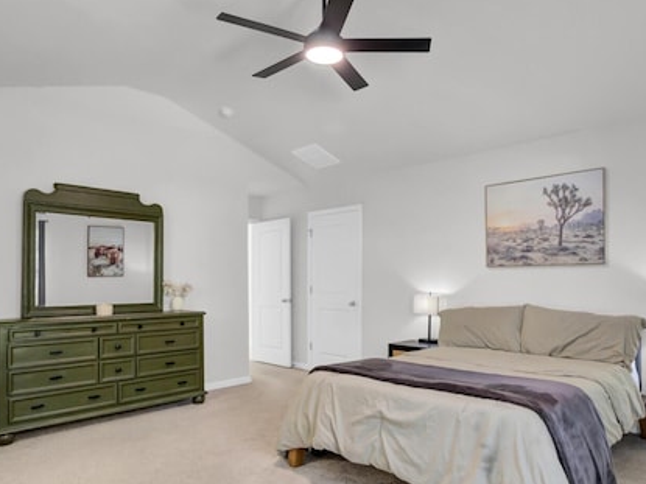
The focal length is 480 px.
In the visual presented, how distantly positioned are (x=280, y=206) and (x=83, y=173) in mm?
2819

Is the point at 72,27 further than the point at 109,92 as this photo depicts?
No

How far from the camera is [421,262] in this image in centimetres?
527

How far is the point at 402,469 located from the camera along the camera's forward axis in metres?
2.52

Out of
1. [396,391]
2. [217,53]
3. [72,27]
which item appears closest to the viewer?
[396,391]

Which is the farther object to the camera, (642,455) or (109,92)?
(109,92)

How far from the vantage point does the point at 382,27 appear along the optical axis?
3.43 meters

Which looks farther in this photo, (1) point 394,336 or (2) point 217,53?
(1) point 394,336

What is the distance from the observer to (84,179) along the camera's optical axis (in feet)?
15.6

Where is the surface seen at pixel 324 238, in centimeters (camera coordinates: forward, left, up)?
(633, -3, 3)

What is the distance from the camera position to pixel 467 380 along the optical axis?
2.78 meters

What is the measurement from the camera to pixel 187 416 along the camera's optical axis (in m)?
4.46

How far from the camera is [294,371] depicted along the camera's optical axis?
21.2 ft

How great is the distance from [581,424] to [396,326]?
3167mm

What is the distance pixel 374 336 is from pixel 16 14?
439 cm

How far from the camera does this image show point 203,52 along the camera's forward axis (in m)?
4.03

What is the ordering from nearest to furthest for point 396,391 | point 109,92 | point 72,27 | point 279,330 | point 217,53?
point 396,391
point 72,27
point 217,53
point 109,92
point 279,330

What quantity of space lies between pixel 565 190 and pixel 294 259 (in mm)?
3701

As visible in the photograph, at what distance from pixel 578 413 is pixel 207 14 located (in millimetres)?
3438

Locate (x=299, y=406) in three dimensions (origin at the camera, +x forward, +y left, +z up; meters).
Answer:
(3.19, 0.15, -1.12)

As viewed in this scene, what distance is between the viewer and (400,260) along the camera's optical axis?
548 centimetres

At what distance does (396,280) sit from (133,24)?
356 centimetres

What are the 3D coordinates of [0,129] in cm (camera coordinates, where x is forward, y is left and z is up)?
(432, 274, 94)
